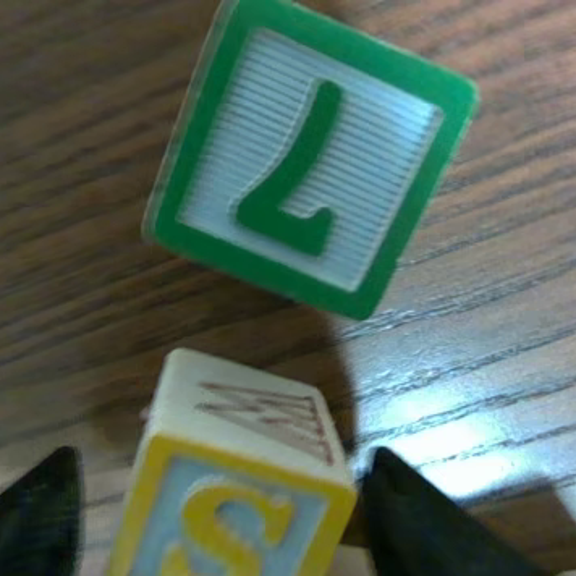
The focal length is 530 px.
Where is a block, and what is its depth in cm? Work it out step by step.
Position in the image: (240, 494)
Edges: (137, 462), (348, 516)
Apparent span = √((348 − 137)² + (516 − 462)²) = 218 px
Physical span ≈ 3.0 cm
Distance = focal length × physical span ÷ apparent span = 530 × 3.0 ÷ 218 = 7.3 cm
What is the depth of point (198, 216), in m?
0.062
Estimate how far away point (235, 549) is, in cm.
7.3
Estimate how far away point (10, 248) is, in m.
0.095
